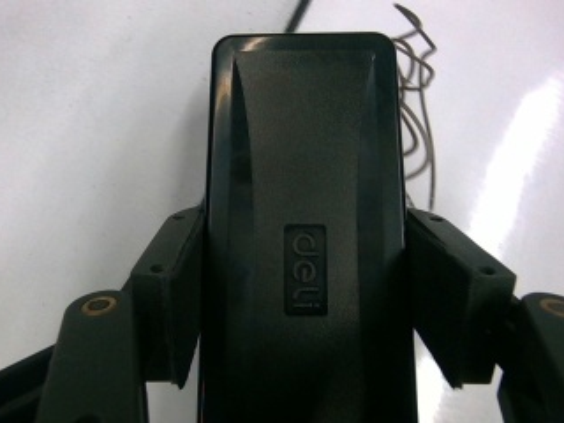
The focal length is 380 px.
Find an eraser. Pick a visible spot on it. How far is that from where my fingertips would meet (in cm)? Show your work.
Where the fingertips would meet: at (304, 233), depth ≈ 11.2 cm
Eraser: at (302, 230), depth ≈ 8.1 cm
Ahead = object depth − fingertip depth = 8.1 − 11.2 = -3.1 cm
Right of the fingertips ≈ -0.3 cm
Down from the fingertips ≈ -0.3 cm
Distance = √(ahead² + right² + down²) = √((-3.1)² + (-0.3)² + (-0.3)²) = 3.1 cm
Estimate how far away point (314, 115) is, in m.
0.09
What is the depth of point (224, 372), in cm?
7.8
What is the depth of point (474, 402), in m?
0.10
